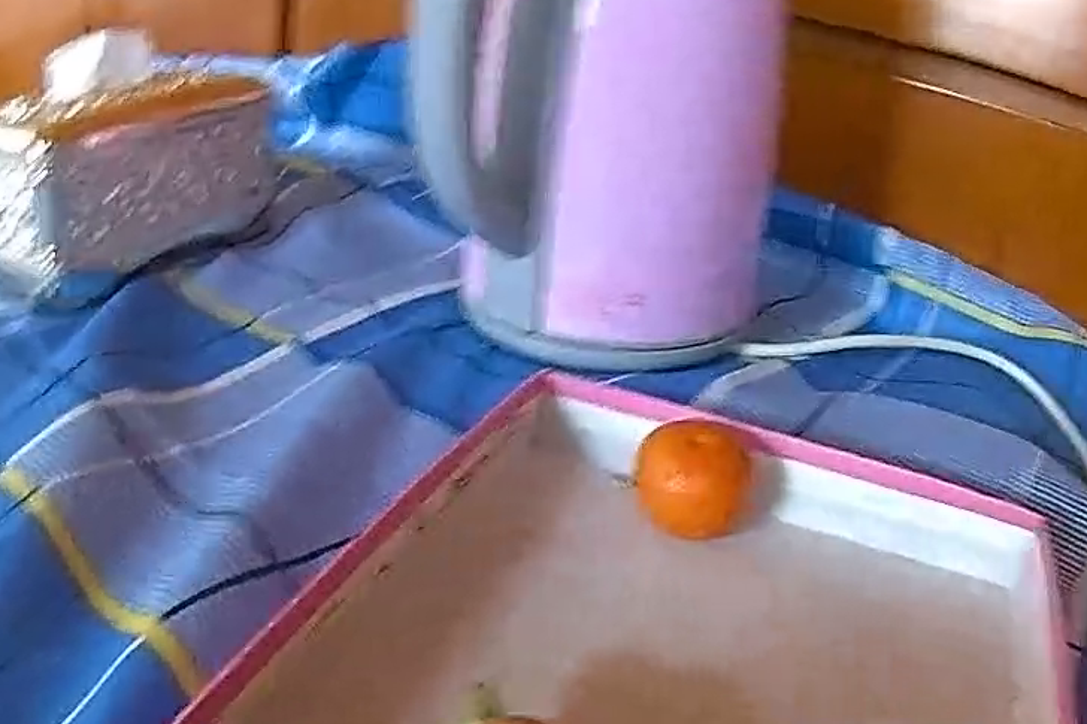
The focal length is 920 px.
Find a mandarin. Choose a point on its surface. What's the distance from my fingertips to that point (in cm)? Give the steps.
Where the fingertips would meet: at (640, 708), depth ≈ 13.1 cm
Mandarin: at (693, 478), depth ≈ 29.3 cm
Forward = object depth - fingertip depth = 29.3 - 13.1 = 16.2 cm
Right of the fingertips ≈ 1.7 cm
Down from the fingertips ≈ -3.2 cm
Straight-line distance = √(forward² + right² + down²) = √(16.2² + 1.7² + (-3.2)²) = 16.6 cm
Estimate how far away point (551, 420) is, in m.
0.327
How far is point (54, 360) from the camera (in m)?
0.345
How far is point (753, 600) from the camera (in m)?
0.281
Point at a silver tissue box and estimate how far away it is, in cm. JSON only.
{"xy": [115, 184], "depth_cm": 39.9}
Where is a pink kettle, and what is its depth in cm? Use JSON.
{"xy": [608, 87], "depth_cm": 34.3}
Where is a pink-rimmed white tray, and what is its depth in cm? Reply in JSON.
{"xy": [1051, 624], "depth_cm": 24.8}
